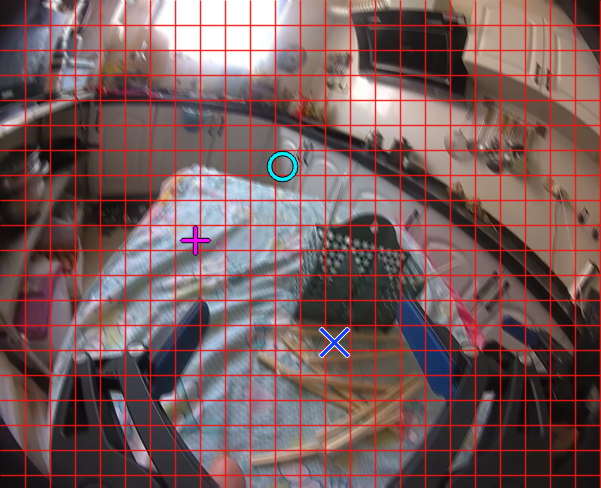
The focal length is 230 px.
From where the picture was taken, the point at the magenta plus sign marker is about 37.4cm away.
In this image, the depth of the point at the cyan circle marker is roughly 147.1cm.
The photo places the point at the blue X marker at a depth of 30.8cm.
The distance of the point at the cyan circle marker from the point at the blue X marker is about 133.2cm.
